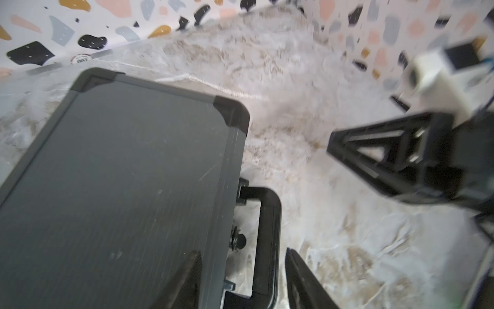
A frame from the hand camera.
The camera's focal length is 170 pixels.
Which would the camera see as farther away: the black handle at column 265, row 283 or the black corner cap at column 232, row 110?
the black corner cap
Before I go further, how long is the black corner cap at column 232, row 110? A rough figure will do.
5 centimetres
